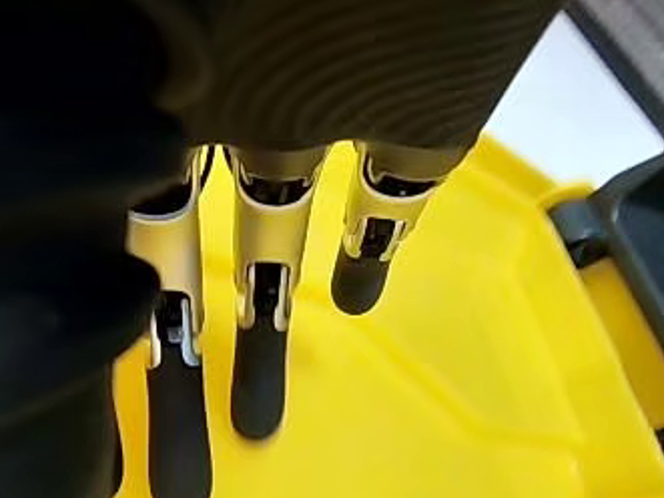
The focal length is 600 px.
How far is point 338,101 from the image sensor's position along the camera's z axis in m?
0.084

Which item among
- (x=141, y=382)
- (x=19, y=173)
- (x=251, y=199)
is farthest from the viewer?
(x=141, y=382)

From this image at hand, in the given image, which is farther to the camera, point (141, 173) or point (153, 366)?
point (153, 366)

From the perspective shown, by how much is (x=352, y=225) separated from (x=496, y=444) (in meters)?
0.141

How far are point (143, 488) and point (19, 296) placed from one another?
128mm

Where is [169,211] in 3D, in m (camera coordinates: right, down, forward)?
(-0.033, -0.008, 0.123)

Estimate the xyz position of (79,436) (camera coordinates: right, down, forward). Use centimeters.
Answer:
(-2.5, 1.8, 5.5)

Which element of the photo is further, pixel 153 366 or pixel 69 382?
pixel 153 366

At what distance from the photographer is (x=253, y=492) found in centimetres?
17.2

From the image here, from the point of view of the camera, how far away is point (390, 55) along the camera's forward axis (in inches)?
3.09

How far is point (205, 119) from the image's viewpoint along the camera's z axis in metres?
0.082

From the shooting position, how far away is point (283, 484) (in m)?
0.178

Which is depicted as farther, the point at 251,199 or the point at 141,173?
the point at 251,199

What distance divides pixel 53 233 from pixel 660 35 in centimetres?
75.8

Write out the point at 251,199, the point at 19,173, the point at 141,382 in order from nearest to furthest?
the point at 19,173 → the point at 251,199 → the point at 141,382

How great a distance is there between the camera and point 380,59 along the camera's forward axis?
7.9 cm

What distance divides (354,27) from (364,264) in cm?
9.3

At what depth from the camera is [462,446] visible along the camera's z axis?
0.776 feet

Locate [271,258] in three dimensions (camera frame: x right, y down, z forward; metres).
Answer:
(-0.015, 0.002, 0.148)

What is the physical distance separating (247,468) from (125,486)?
0.038 metres

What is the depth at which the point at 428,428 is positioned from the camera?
0.232 meters

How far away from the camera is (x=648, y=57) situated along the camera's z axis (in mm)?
681

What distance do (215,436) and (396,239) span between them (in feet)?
0.269
